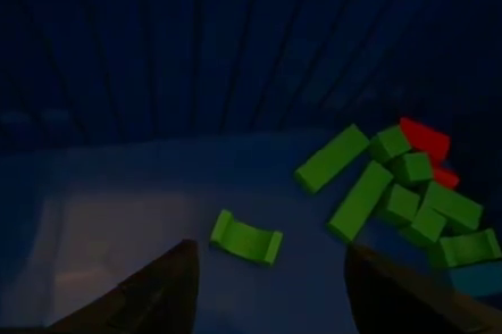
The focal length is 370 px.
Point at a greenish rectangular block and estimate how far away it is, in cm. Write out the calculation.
Position in the image: (399, 202)
Opposite edges: (390, 222), (407, 189)
Span in pixels = sqrt((407 - 390)**2 + (222 - 189)**2) = 37 px
True span ~ 3.7 cm
Distance = focal length * true span / span in pixels = 370 * 3.7 / 37 = 37.0 cm
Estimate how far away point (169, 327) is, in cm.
7.6
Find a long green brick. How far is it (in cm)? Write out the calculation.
Position in the image: (359, 203)
Opposite edges: (348, 193), (373, 210)
Span in pixels = sqrt((373 - 348)**2 + (210 - 193)**2) = 30 px
True span ~ 3.0 cm
Distance = focal length * true span / span in pixels = 370 * 3.0 / 30 = 37.0 cm
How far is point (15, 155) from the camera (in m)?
0.339
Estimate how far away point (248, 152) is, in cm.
37.8
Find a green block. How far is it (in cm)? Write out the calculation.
Position in the image: (316, 173)
Opposite edges: (322, 148), (342, 170)
Span in pixels = sqrt((342 - 322)**2 + (170 - 148)**2) = 30 px
True span ~ 3.0 cm
Distance = focal length * true span / span in pixels = 370 * 3.0 / 30 = 37.0 cm
